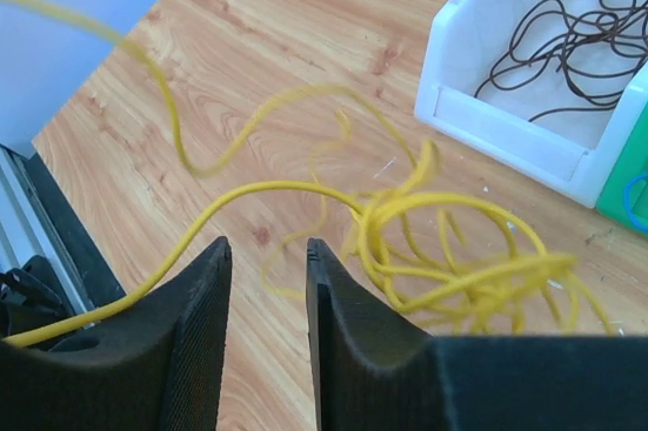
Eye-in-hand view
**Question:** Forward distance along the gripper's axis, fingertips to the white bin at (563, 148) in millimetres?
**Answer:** 105 mm.

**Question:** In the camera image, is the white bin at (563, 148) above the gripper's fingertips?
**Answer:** Yes.

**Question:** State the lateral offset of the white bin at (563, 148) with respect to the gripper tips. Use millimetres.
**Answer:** 149 mm right.

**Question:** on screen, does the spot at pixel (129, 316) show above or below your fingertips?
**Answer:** Below.

